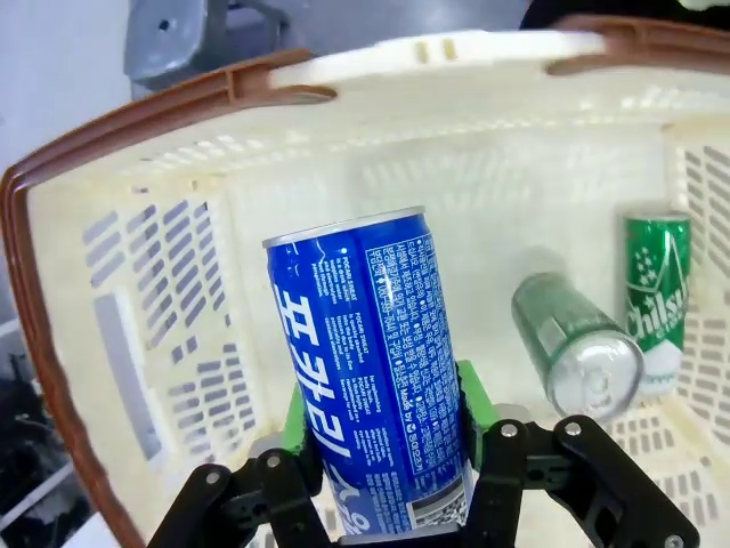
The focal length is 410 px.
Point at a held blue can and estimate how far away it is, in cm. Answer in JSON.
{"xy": [368, 367], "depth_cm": 11.4}
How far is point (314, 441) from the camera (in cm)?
12.9
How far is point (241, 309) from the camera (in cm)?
33.9
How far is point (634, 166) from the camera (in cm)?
25.6
